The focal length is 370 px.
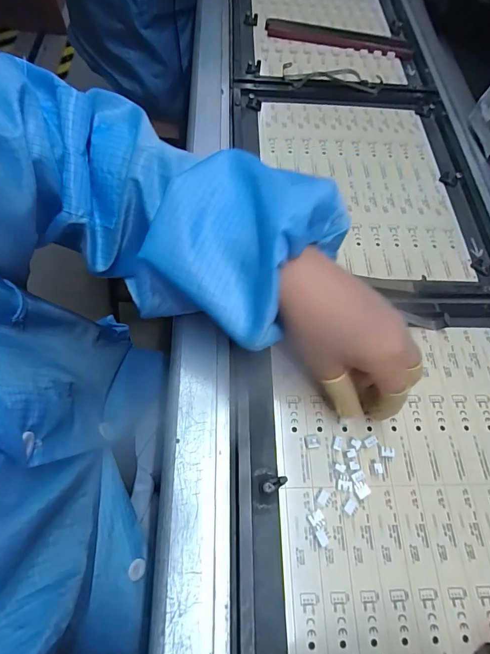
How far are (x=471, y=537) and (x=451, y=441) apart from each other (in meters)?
0.066

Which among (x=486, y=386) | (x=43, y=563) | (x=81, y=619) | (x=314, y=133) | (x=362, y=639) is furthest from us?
(x=314, y=133)

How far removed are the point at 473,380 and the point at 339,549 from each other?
17.9cm

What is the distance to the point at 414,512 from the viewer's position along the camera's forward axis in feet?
0.910

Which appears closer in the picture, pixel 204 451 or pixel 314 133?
pixel 204 451

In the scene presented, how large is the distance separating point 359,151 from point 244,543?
421 mm

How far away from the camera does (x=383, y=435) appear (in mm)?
297

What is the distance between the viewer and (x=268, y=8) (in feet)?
1.867

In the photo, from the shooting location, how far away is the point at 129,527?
1.334 ft

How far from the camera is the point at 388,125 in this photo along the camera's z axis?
453 mm

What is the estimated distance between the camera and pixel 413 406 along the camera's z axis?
30.8 centimetres

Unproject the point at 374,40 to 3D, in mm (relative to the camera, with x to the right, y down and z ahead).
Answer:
(189, -419, 521)

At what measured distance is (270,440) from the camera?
290 mm

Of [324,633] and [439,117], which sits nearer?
[324,633]

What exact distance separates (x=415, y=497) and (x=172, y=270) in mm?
242

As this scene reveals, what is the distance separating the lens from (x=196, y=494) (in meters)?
0.263

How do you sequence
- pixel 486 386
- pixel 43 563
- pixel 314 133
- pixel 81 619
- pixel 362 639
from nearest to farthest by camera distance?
pixel 362 639 → pixel 43 563 → pixel 486 386 → pixel 81 619 → pixel 314 133

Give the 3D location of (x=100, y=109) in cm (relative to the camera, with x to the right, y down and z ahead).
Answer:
(-11.4, -17.2, 28.2)

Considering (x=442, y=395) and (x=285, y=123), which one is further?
(x=285, y=123)

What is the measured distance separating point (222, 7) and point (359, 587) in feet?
2.500

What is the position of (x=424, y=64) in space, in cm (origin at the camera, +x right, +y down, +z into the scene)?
(24.8, -36.5, 49.7)

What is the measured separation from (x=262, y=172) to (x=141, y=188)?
0.086 meters

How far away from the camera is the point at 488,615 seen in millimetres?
254
